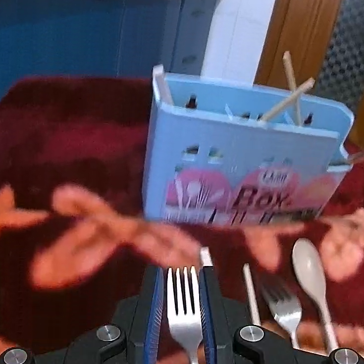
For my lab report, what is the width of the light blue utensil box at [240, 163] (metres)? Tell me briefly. I'd put it at 0.124 m.
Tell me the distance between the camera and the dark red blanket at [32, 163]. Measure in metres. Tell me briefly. It's roughly 0.291 m from the lens.
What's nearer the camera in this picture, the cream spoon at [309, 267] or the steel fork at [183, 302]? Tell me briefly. the steel fork
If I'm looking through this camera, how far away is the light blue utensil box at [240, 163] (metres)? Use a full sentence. The light blue utensil box at [240, 163] sits about 0.226 m away.
